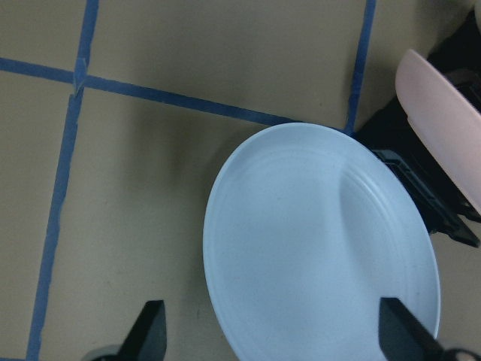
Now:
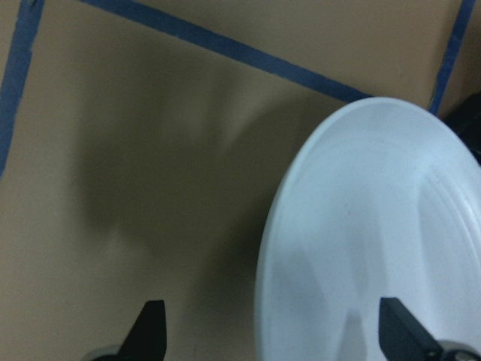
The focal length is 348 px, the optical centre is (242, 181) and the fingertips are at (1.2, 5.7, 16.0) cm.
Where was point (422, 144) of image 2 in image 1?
[335, 149]
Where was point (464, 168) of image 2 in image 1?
[371, 163]
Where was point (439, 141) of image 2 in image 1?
[347, 146]
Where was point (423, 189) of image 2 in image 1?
[343, 180]
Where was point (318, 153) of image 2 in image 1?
[249, 160]
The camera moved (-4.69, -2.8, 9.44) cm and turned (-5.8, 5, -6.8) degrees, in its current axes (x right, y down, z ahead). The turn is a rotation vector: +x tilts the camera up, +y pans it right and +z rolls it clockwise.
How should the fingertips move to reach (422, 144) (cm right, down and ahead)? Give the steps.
Match in image 1: (335, 149)
Lens distortion: small
Without the rotation = (335, 149) rotated by (5.8, -5, 6.8) degrees = (309, 124)
Shift in x = 309 - 422 = -113 px
Pixels from centre = 309 - 242 = 67 px
Depth = (focal length * move right - pixels from centre * move ahead) / shift = (348 * (-4.69) - 67 * 9.44) / (-113) = (-1632.12 - 632.48) / (-113) = -2264.6 / (-113) = 20.0 cm
Right of the camera = (x - centre x) * depth / focal length = (422 - 242) * 20.0 / 348 = 10.3 cm
Down from the camera = (y - centre y) * depth / focal length = (144 - 181) * 20.0 / 348 = -2.1 cm
From the fingertips = (right, down, depth) - fingertips = (10.3, -2.1, 20.0) - (1.2, 5.7, 16.0) = (9.1, -7.8, 4.0) cm
Between the fingers? no
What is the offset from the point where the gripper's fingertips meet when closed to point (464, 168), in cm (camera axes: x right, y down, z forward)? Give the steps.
Match in image 1: (371, 163)
Lens distortion: small
Without the rotation = (371, 163) rotated by (5.8, -5, 6.8) degrees = (342, 142)
Shift in x = 342 - 464 = -122 px
Pixels from centre = 342 - 242 = 100 px
Depth = (focal length * move right - pixels from centre * move ahead) / shift = (348 * (-4.69) - 100 * 9.44) / (-122) = (-1632.12 - 944) / (-122) = -2576.12 / (-122) = 21.1 cm
Right of the camera = (x - centre x) * depth / focal length = (464 - 242) * 21.1 / 348 = 13.5 cm
Down from the camera = (y - centre y) * depth / focal length = (168 - 181) * 21.1 / 348 = -0.8 cm
From the fingertips = (right, down, depth) - fingertips = (13.5, -0.8, 21.1) - (1.2, 5.7, 16.0) = (12.3, -6.5, 5.1) cm
Between the fingers? no
